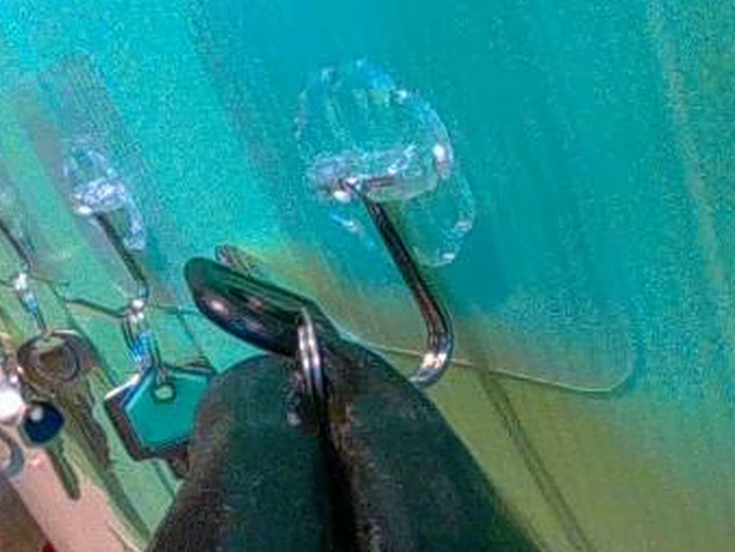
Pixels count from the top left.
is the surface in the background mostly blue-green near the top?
yes, it is
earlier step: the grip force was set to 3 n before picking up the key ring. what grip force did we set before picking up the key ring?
the grip force was set to 3 n.
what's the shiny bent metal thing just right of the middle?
a metal hook
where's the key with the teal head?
it's hanging under one of the hooks on the left.
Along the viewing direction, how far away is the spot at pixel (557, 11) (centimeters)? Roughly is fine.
Maybe 7 centimeters.
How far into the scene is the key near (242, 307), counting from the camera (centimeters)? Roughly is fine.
It's roughly 11 centimeters from the lens.
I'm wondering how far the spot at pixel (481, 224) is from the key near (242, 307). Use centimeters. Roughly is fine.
They're about 3 centimeters apart.
